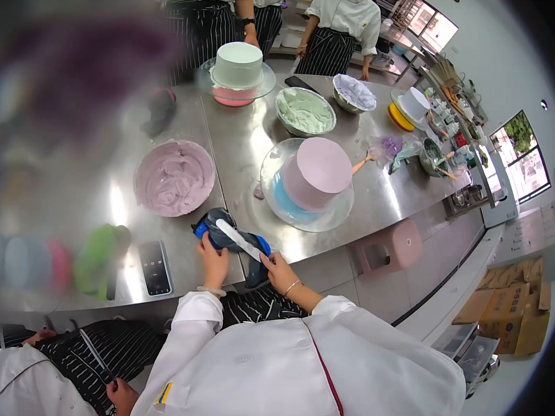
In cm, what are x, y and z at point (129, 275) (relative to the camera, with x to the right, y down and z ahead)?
(-40.7, 19.0, 47.1)

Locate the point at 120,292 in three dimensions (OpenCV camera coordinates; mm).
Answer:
(-439, 245, 452)

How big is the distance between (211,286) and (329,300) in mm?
271

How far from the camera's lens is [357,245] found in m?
1.446

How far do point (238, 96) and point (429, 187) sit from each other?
3.558 ft

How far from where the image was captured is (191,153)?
0.583m

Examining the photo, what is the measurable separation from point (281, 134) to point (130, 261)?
27.37 inches

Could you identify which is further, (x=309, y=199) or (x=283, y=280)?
(x=309, y=199)

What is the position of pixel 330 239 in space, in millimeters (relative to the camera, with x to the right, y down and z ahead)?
(176, 102, 684)

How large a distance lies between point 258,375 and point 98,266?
0.574 m

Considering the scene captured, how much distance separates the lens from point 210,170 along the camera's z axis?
0.558 metres

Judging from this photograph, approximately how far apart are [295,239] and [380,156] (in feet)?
1.844

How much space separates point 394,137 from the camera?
93.2 cm

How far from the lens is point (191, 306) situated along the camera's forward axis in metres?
0.375

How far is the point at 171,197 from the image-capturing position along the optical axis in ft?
1.872

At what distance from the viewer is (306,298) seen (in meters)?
0.490

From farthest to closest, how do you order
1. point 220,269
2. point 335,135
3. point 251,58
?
point 335,135 → point 251,58 → point 220,269

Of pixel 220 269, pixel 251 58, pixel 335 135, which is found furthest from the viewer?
pixel 335 135

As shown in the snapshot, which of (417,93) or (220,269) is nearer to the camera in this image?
(220,269)

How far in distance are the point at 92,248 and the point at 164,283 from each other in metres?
0.267

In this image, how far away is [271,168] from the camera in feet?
1.966

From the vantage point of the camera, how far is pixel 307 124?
2.600ft
